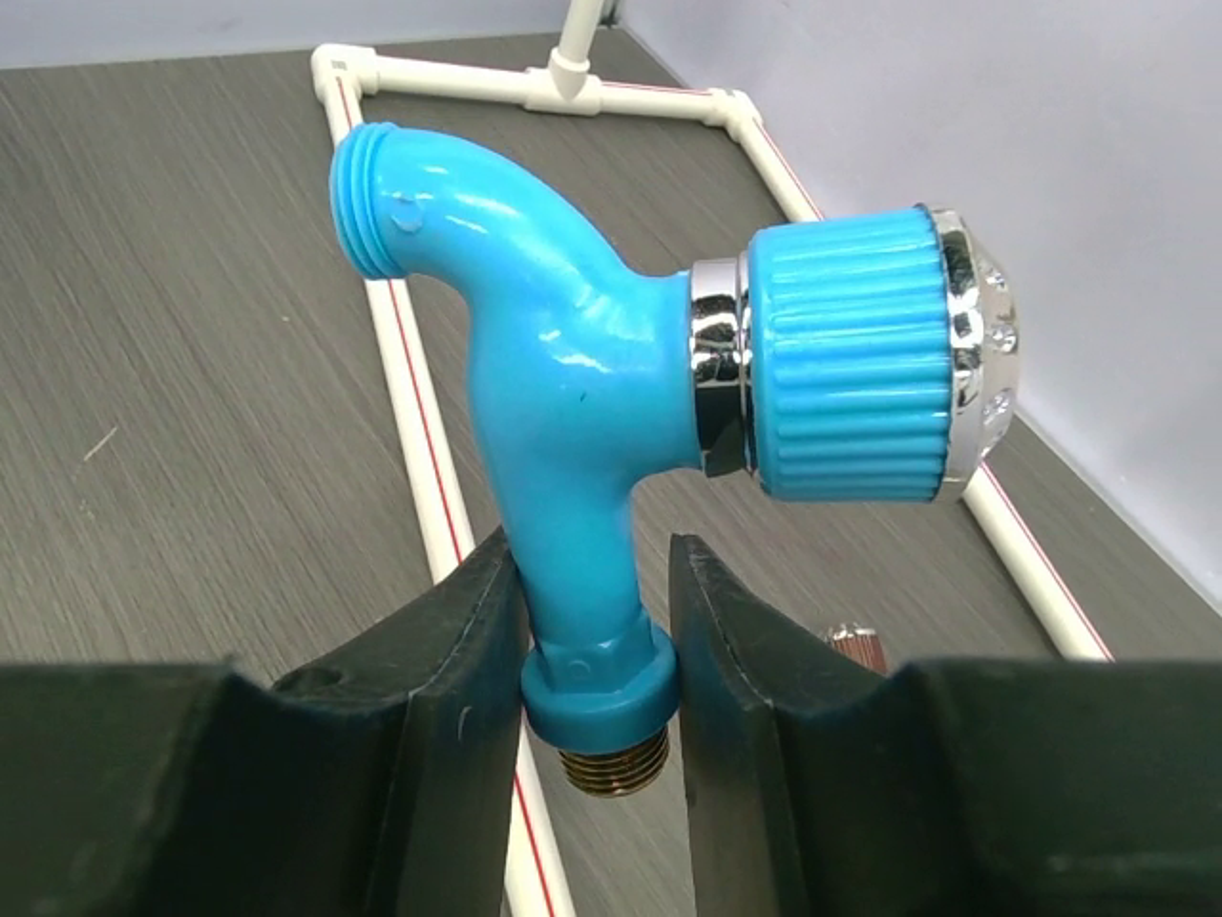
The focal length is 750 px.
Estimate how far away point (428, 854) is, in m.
0.068
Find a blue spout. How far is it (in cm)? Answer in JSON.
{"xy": [579, 373], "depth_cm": 9.4}
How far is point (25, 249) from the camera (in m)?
0.427
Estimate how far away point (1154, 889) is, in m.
0.029
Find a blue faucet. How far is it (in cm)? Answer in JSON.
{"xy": [833, 362], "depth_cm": 8.4}
